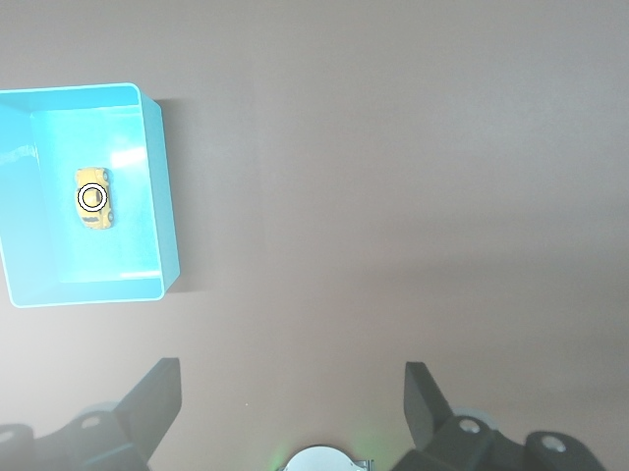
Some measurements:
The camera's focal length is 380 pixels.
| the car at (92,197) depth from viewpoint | 0.622 meters |
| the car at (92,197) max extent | 0.101 meters |
